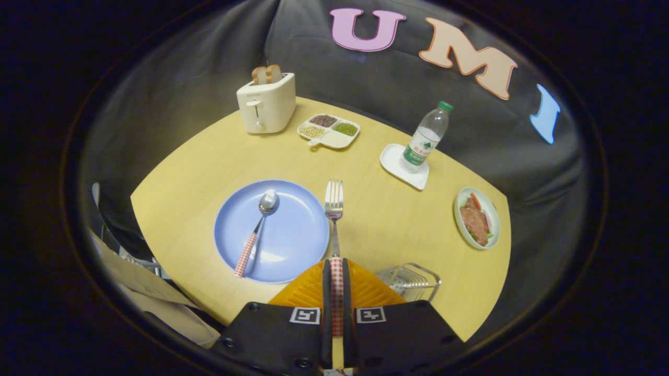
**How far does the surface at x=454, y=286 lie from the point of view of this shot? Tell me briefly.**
Roughly 25.6 centimeters.

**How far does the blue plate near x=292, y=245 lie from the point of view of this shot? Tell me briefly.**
Roughly 27.3 centimeters.

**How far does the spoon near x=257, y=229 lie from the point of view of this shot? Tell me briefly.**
Roughly 26.6 centimeters.

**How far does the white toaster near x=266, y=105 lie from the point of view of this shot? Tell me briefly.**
Roughly 34.6 centimeters.

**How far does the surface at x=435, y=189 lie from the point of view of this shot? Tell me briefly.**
Roughly 40.6 centimeters.

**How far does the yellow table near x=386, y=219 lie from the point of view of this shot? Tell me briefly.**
Roughly 33.7 centimeters.

